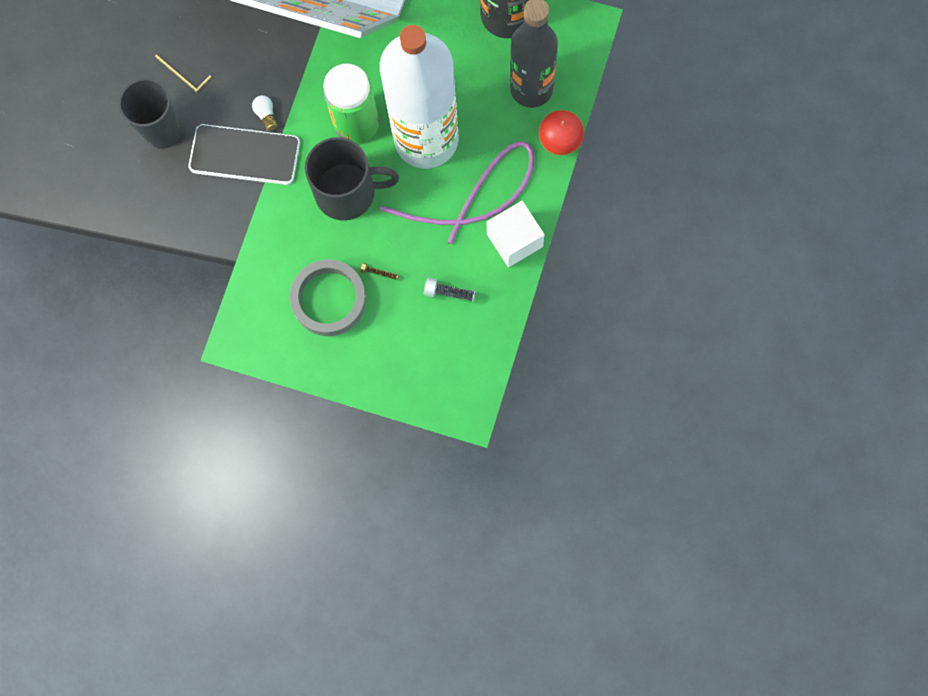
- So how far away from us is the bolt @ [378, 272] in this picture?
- Approximately 1.83 meters.
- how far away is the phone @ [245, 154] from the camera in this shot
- Approximately 1.87 meters.
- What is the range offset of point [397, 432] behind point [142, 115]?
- Approximately 0.57 meters.
